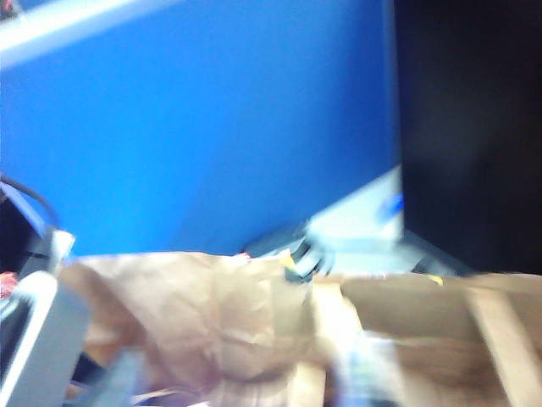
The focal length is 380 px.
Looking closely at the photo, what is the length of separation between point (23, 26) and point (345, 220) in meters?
0.556

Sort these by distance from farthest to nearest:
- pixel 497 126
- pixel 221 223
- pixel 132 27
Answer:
pixel 221 223, pixel 132 27, pixel 497 126

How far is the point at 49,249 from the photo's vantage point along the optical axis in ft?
0.783

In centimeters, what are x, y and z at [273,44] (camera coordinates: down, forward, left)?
(-22.0, 53.9, 0.3)

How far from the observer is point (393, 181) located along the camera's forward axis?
0.770 meters

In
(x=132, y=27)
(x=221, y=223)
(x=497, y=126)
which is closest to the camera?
(x=497, y=126)

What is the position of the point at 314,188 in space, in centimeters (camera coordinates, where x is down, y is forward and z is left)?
(-2.5, 71.4, -7.2)

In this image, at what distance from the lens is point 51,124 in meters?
0.468

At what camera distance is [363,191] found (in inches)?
30.43

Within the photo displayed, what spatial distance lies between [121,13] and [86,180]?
0.707 feet

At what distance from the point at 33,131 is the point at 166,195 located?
188 mm

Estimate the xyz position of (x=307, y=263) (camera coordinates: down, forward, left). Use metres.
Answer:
(0.106, 0.670, -0.056)

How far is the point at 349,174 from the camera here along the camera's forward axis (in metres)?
0.734

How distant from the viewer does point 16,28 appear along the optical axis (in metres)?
0.411

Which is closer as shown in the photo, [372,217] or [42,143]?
[42,143]

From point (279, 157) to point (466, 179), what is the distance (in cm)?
33.1

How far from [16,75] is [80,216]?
0.199 metres

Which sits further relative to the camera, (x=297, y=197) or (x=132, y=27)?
(x=297, y=197)

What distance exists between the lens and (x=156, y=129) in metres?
0.526

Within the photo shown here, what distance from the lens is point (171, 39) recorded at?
0.480 metres

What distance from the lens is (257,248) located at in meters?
0.692

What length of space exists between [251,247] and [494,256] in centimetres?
41.0
